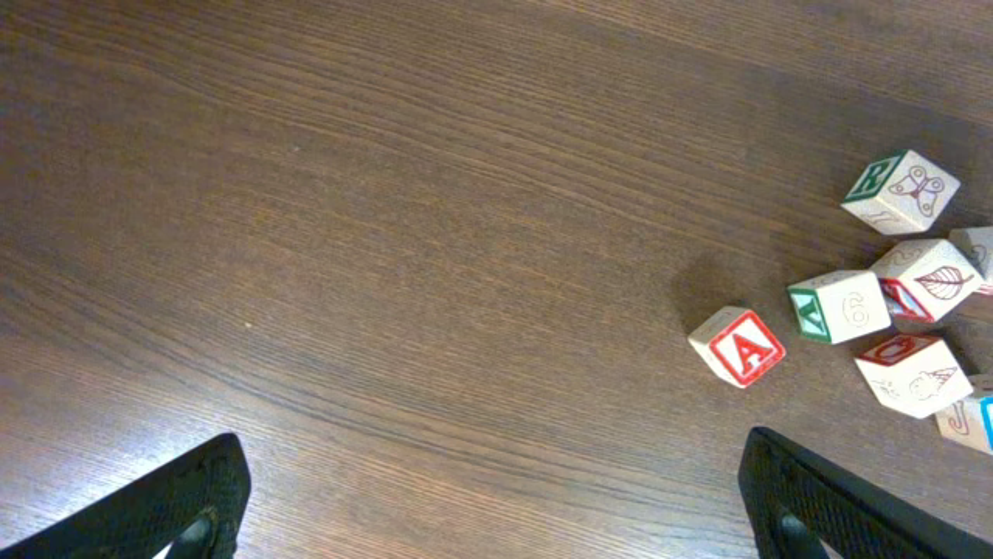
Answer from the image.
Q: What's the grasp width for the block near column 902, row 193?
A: Around 1.7in
